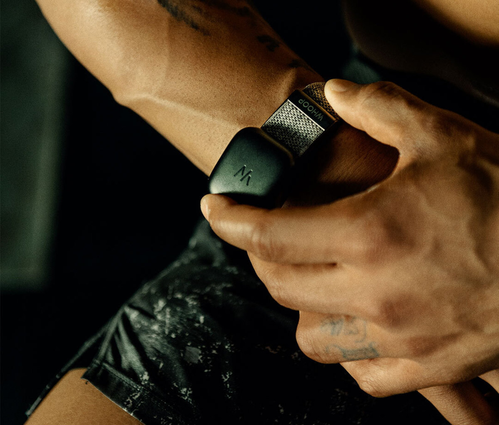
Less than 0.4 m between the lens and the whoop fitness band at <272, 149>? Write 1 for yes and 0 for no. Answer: 1
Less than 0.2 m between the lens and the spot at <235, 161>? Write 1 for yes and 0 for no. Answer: 0
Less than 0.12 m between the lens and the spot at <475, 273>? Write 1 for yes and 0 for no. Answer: 0
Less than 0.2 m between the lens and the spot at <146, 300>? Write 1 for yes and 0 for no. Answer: 0
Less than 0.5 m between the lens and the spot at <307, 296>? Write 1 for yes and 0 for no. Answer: 1
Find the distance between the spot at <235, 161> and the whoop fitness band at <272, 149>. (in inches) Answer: 0.7
